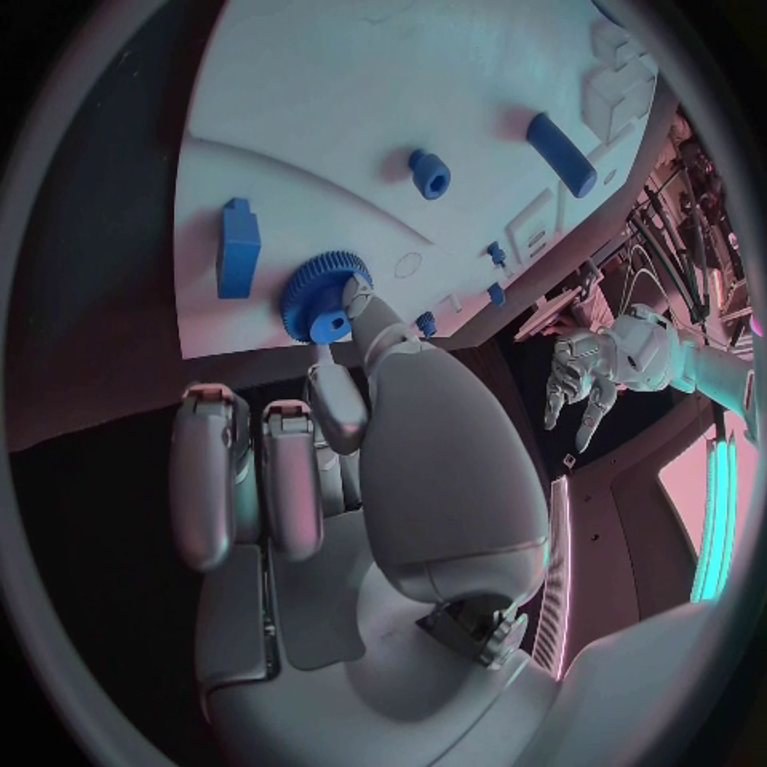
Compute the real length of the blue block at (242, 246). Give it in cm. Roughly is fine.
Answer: Around 3 cm, longest side.
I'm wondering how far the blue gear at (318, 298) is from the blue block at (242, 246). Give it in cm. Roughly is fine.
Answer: Estimated: 6 cm.
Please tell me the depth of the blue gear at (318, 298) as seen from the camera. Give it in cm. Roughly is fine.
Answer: I'd estimate 11 cm.
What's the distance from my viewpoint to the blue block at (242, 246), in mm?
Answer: It's 55 mm away.
